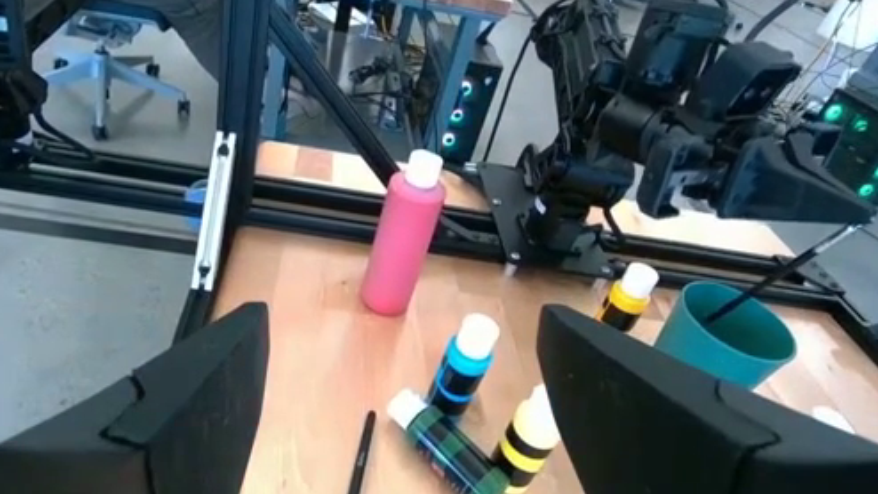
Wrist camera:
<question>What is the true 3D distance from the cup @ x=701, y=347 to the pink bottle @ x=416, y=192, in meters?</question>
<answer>approximately 0.247 meters</answer>
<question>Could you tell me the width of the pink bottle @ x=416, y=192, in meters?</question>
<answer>approximately 0.046 meters</answer>
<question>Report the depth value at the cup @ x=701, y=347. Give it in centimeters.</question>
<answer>approximately 43.4 centimeters</answer>
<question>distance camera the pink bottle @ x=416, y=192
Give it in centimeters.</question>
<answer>approximately 48.0 centimeters</answer>
